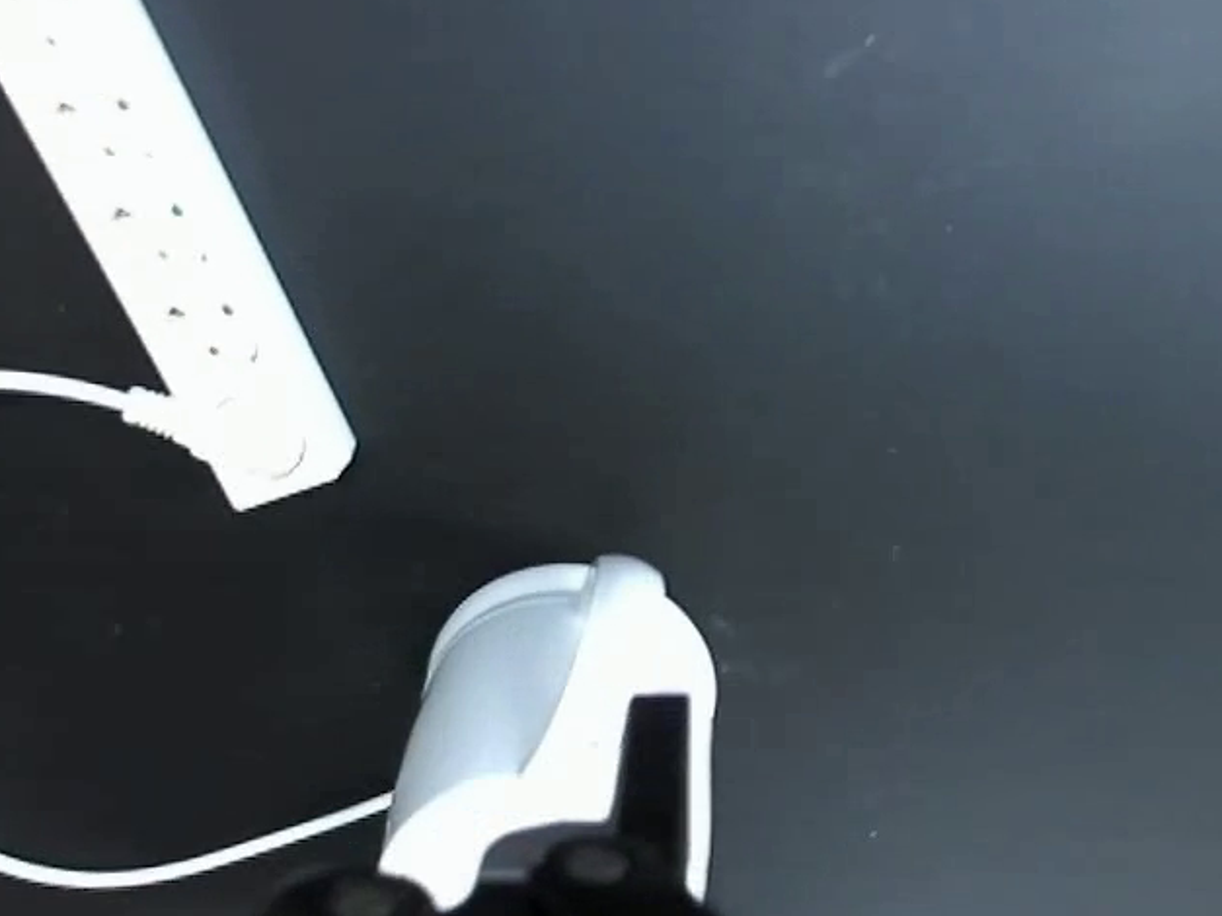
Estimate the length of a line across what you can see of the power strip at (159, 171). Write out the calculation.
Actual span ≈ 6.3 cm
Edges: (75, 217), (210, 144)
Span in pixels = sqrt((210 - 75)^2 + (217 - 144)^2) = 153 px
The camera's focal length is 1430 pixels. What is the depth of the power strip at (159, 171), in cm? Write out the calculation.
Distance = focal length * actual span / span in pixels = 1430 * 6.3 / 153 = 58.9 cm
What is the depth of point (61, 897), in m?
0.731
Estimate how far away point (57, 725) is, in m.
0.686
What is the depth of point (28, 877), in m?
0.720
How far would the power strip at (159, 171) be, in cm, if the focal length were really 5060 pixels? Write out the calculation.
Distance = focal length * actual span / span in pixels = 5060 * 6.3 / 153 = 208.4 cm
